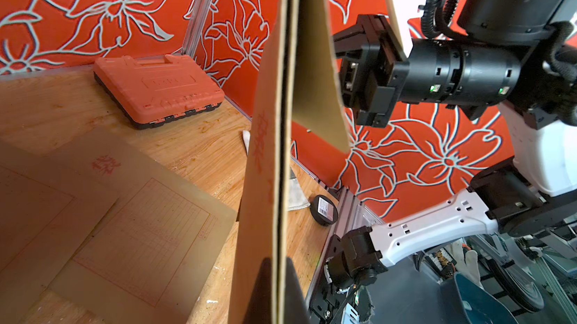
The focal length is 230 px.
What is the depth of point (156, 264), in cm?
37.9
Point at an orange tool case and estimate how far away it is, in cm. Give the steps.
Location: (162, 90)
Edges: (108, 94), (218, 86)
Apparent span = sqrt((218 - 108)^2 + (94 - 86)^2) = 110 px
Actual span: about 27.3 cm
Distance from the camera = focal length * actual span / apparent span = 230 * 27.3 / 110 = 57.1 cm
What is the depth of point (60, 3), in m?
0.481
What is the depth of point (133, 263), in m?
0.364
